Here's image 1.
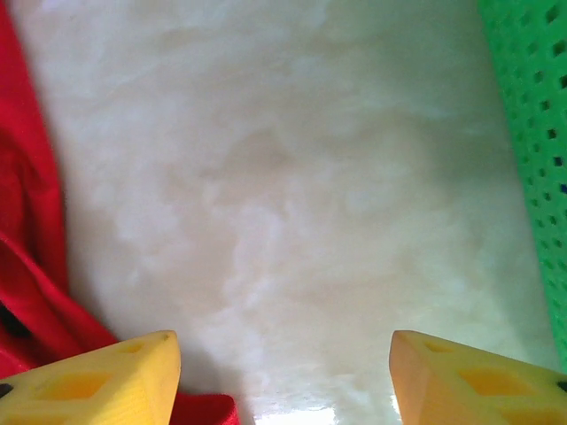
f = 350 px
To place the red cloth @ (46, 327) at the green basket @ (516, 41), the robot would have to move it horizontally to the right in the image.
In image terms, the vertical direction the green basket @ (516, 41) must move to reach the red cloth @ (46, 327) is down.
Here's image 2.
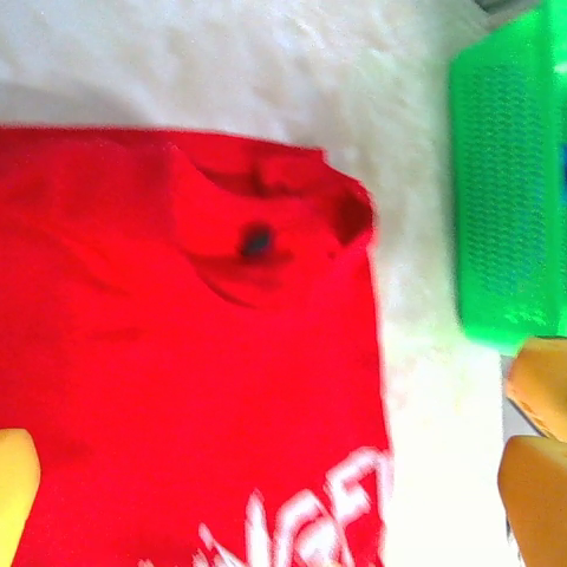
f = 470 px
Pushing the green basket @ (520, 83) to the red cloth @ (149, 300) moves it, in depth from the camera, closer
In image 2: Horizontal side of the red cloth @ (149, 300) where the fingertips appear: right
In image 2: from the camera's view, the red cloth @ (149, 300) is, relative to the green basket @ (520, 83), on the left.
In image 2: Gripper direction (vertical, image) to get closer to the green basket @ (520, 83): up.
